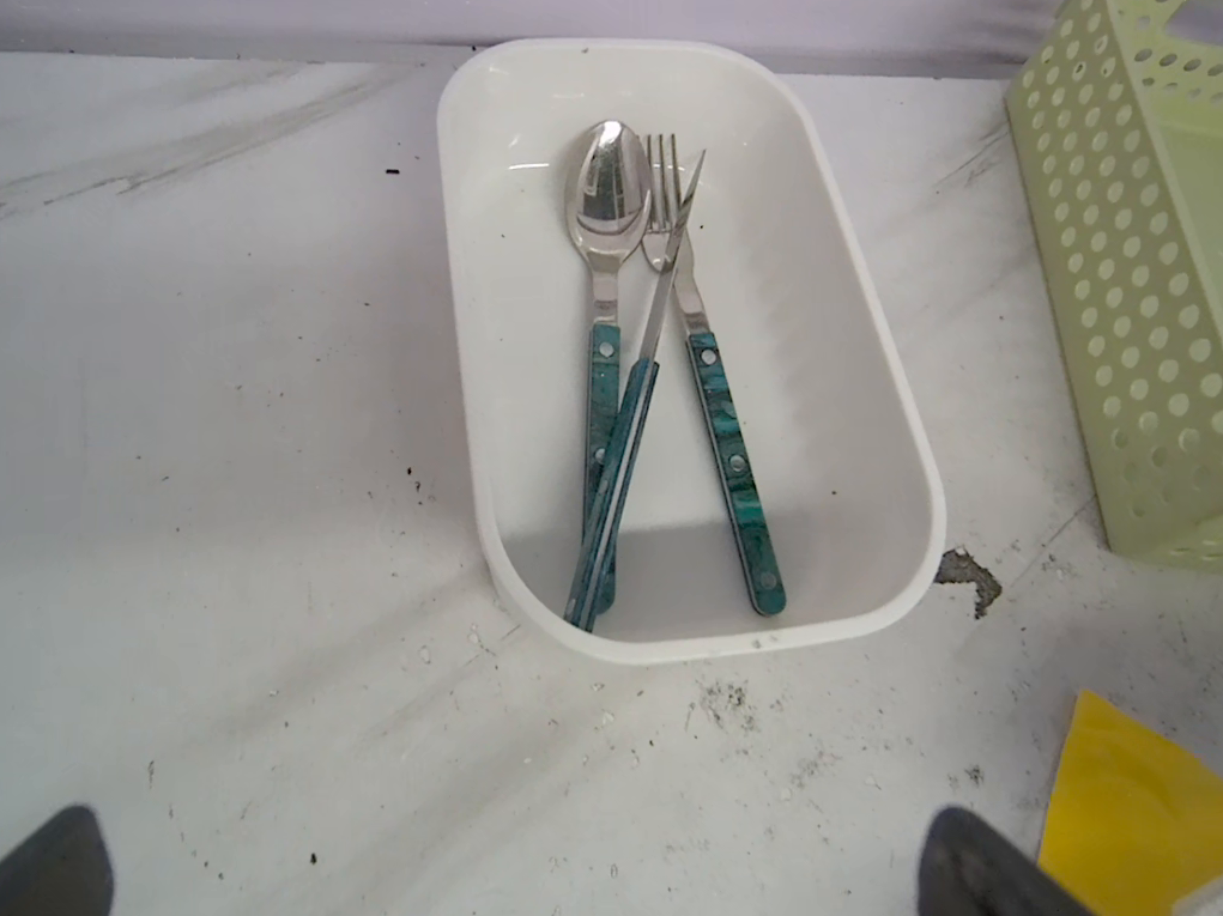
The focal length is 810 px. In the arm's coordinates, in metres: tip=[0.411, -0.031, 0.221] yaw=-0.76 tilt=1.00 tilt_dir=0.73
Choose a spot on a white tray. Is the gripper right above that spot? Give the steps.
White tray: at (873, 436)
Going straight down, the gripper lands at: (439, 888)
Error right in the image ≈ 0.161 m
Error up in the image ≈ 0.142 m
Image right, in the arm's axes = (cos(yaw), sin(yaw)) = (cos(-0.76), sin(-0.76)) = (0.725, -0.689)
Image up, in the arm's axes = (-sin(yaw), cos(yaw)) = (0.689, 0.725)
Move = error right × image right + error up × image up = 0.161 × (0.725, -0.689) + 0.142 × (0.689, 0.725) = (0.215, -0.008) m
Target = tip + move = (0.411, -0.031) + (0.215, -0.008) = (0.626, -0.039) m
Distance to move = √(0.215² + (-0.008)²) = 0.215 m
Lined up (within 0.02 m)? 0.215 ≥ 0.02, so no
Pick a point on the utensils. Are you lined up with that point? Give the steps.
Utensils: at (648, 362)
Going straight down, the gripper lands at: (439, 888)
Error right in the image ≈ 0.079 m
Error up in the image ≈ 0.178 m
Image right, in the arm's axes = (cos(yaw), sin(yaw)) = (cos(-0.76), sin(-0.76)) = (0.725, -0.689)
Image up, in the arm's axes = (-sin(yaw), cos(yaw)) = (0.689, 0.725)
Move = error right × image right + error up × image up = 0.079 × (0.725, -0.689) + 0.178 × (0.689, 0.725) = (0.180, 0.075) m
Target = tip + move = (0.411, -0.031) + (0.180, 0.075) = (0.591, 0.044) m
Distance to move = √(0.180² + 0.075²) = 0.195 m
Lined up (within 0.02 m)? 0.195 ≥ 0.02, so no
